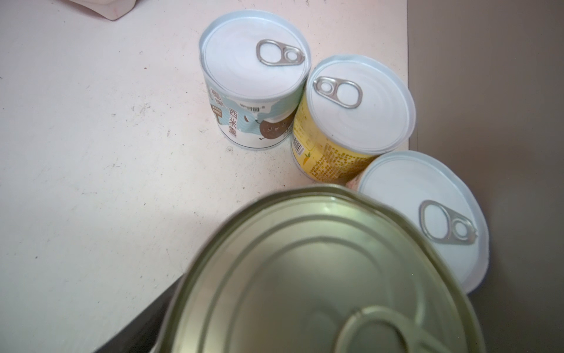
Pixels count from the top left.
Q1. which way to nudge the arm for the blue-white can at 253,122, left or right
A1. Left

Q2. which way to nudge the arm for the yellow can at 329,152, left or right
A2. Right

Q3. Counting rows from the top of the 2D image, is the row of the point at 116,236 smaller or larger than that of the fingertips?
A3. Smaller

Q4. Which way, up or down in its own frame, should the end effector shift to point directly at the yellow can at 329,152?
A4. Up

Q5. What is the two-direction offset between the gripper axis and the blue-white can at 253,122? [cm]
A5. 2.0 cm to the left, then 5.5 cm up

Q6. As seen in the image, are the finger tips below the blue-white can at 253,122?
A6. Yes

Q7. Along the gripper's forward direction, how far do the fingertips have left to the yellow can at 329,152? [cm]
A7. 6.3 cm

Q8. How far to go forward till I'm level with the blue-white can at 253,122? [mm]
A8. 79 mm

